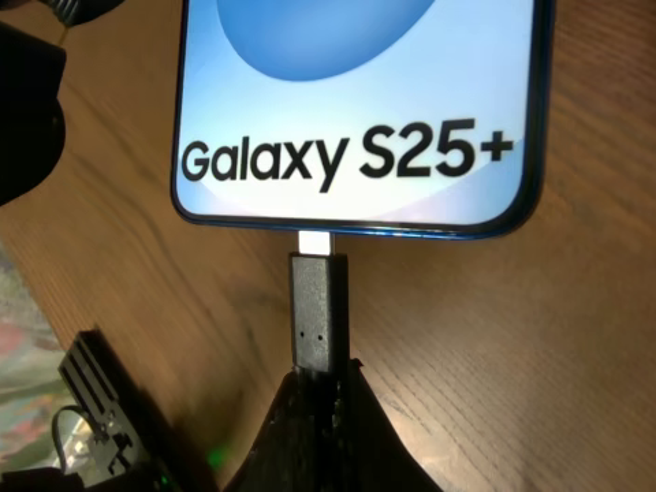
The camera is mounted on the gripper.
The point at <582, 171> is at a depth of 29.5 cm.
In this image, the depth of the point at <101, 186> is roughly 54.0 cm.
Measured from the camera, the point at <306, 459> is 6.2 cm away.
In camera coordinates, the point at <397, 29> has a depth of 7.5 cm.
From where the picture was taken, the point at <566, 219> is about 29.7 cm away.
